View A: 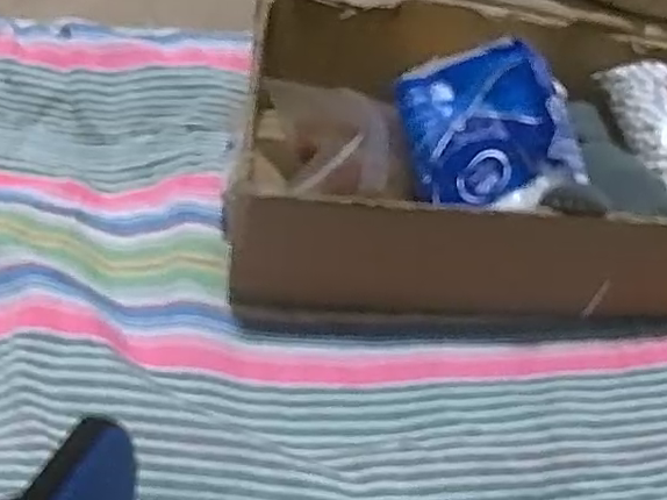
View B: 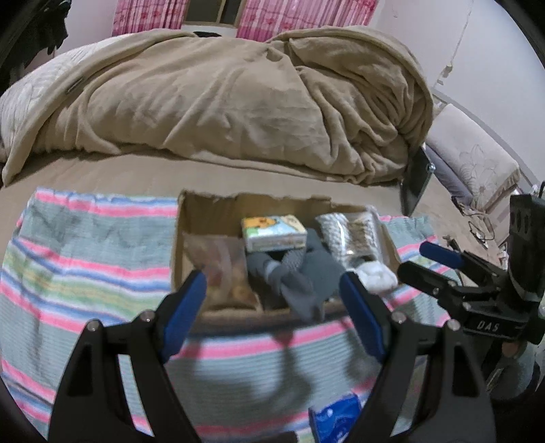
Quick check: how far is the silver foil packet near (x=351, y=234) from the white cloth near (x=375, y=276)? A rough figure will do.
6 centimetres.
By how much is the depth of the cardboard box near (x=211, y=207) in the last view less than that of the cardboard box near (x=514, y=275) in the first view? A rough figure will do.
4 centimetres.
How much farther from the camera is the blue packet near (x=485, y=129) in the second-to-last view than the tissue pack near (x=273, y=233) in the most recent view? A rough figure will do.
5 centimetres.
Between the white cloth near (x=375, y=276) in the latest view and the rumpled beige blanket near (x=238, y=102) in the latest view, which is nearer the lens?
The white cloth.
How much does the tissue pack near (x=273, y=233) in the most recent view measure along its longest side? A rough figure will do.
7 centimetres.
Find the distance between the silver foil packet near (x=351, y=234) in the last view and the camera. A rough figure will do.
24 centimetres.
